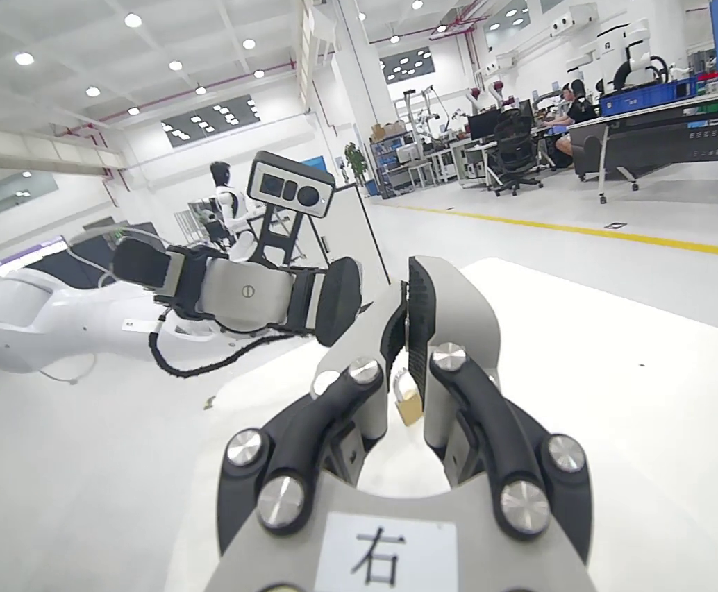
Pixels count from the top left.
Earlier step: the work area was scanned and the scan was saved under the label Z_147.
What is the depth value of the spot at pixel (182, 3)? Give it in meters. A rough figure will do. 3.8
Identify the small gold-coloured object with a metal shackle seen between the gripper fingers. A padlock
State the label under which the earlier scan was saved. The scan was saved under the label Z_147.
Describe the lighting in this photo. The room is brightly lit by ceiling lights, and the white surface in front looks overexposed.
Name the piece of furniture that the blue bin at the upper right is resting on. A desk or workbench
